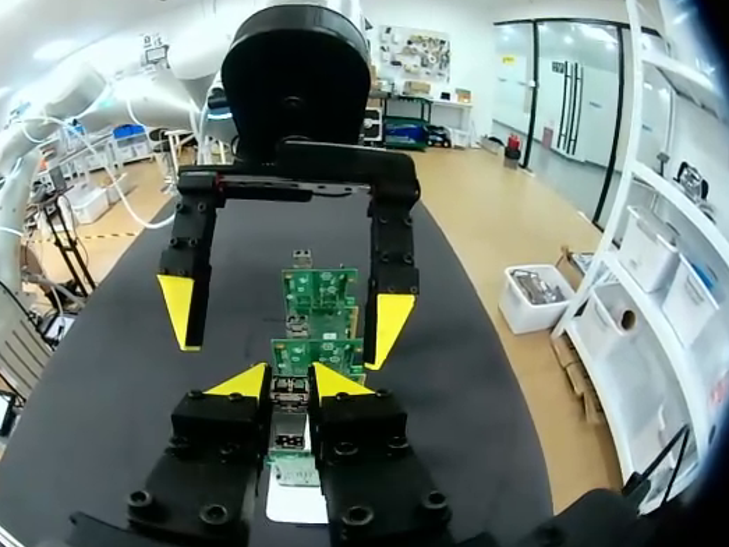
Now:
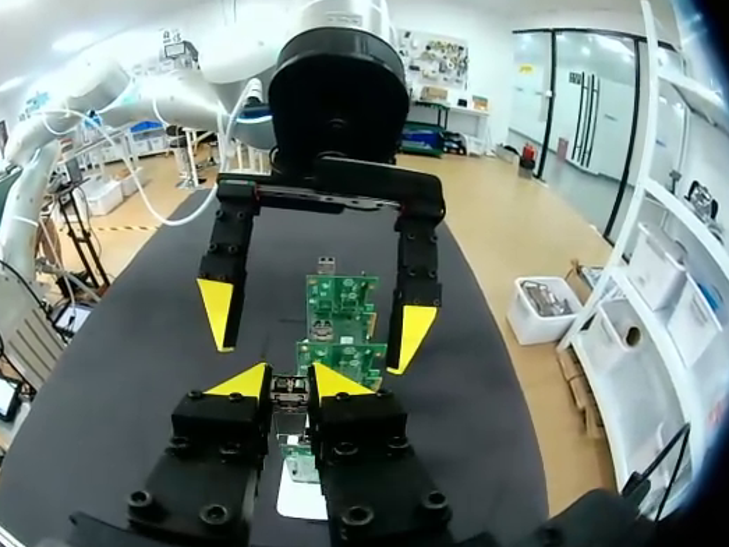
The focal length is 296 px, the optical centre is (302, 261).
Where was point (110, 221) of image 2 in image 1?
[97, 229]
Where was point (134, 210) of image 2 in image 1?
[120, 216]
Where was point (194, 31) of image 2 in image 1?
[175, 35]
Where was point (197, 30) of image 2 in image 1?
[177, 33]
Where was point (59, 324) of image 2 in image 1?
[48, 335]
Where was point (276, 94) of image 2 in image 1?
[230, 75]
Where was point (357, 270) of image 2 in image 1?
[335, 262]
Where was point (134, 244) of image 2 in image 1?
[118, 250]
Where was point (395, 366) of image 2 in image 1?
[371, 360]
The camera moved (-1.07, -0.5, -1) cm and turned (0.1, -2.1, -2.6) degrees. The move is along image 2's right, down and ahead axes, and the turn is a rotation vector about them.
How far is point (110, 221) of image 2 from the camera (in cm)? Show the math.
Match in image 1: (97, 229)
Lens distortion: too large to triangulate
Depth ≈ 248.3 cm
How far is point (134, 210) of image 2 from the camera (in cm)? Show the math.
Match in image 1: (120, 216)
Lens distortion: too large to triangulate
Depth ≈ 262.5 cm
